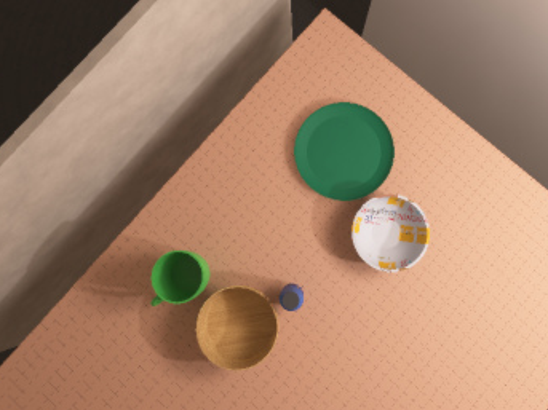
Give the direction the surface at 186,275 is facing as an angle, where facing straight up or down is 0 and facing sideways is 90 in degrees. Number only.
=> 0
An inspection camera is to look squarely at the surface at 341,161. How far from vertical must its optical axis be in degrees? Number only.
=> 0
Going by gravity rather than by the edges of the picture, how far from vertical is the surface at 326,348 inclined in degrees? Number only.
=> 90
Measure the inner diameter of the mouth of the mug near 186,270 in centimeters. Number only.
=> 9
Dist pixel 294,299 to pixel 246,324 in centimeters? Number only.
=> 16
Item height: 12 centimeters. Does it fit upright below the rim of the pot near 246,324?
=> nope
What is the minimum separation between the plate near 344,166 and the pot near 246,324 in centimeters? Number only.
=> 22
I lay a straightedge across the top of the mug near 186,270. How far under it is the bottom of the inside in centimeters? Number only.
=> 11
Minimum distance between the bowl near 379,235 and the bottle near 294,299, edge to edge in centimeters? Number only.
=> 13
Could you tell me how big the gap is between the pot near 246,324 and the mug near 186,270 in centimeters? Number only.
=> 2
